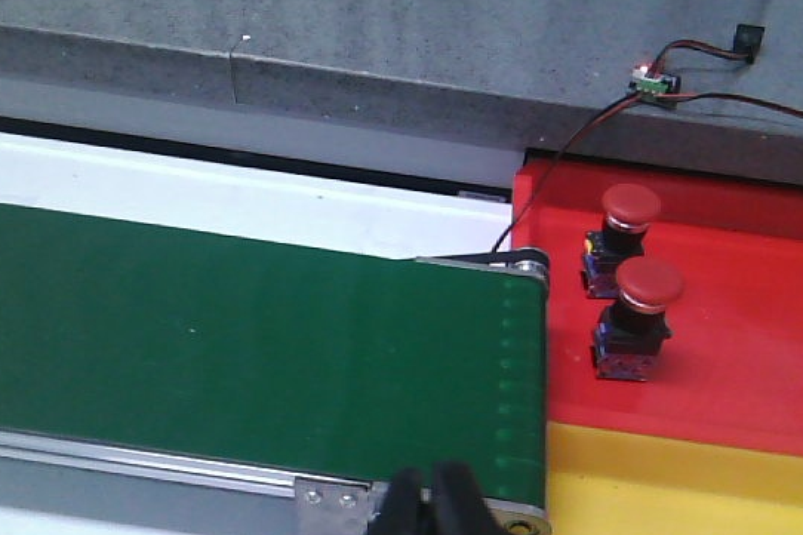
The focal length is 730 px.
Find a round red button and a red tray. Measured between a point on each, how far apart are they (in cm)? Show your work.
Round red button: at (627, 202), depth ~ 46.6 cm
Red tray: at (781, 360), depth ~ 48.2 cm
Difference in the image plane ~ 14.6 cm
Depth difference = 48.2 - 46.6 = 1.6 cm
Total distance = sqrt(difference in the image plane**2 + depth difference**2) = sqrt(14.6**2 + 1.6**2) = 14.7 cm
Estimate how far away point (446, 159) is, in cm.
57.1
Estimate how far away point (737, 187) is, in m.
0.549
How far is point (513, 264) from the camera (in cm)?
43.1
